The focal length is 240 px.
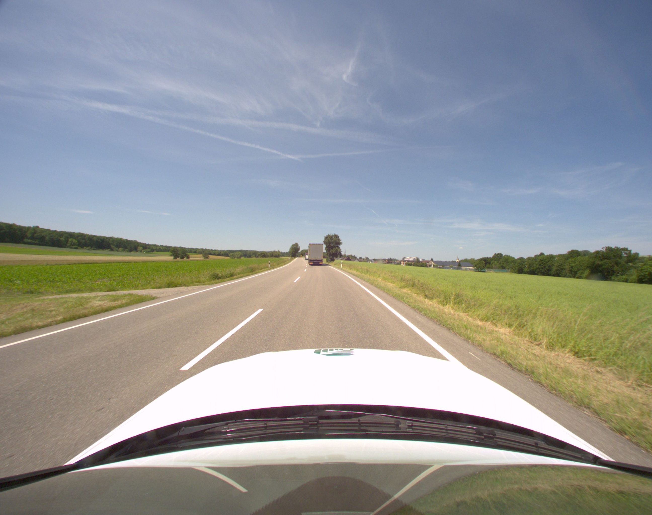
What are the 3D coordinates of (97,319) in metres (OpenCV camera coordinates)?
(-5.99, 1.61, 6.27)

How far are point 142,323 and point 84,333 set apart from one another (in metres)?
0.97

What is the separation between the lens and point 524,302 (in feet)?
35.5

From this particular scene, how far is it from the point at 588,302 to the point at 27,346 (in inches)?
779

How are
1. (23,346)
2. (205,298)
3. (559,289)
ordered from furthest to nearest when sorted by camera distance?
(559,289) → (205,298) → (23,346)

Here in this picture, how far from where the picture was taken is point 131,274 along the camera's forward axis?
2843 cm

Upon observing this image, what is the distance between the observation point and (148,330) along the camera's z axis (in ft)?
17.7

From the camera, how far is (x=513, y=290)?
1574cm

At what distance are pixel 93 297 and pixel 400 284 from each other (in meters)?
15.1

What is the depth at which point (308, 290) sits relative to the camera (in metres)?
11.5

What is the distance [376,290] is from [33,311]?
13.0m

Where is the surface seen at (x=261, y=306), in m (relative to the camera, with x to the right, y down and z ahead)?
(-2.17, 1.57, 7.68)

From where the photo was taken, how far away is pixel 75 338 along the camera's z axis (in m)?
4.90

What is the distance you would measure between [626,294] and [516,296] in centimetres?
1030

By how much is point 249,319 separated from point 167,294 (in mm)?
6879

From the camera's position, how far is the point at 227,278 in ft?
57.3

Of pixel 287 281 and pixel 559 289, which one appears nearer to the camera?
pixel 287 281

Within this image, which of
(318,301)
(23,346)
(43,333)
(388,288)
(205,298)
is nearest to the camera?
(23,346)

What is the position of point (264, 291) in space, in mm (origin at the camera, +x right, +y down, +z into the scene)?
(-3041, 1610, 11262)

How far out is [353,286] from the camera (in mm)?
12782

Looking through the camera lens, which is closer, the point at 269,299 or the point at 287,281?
the point at 269,299

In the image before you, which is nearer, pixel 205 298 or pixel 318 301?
pixel 318 301

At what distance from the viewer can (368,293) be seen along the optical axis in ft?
33.8
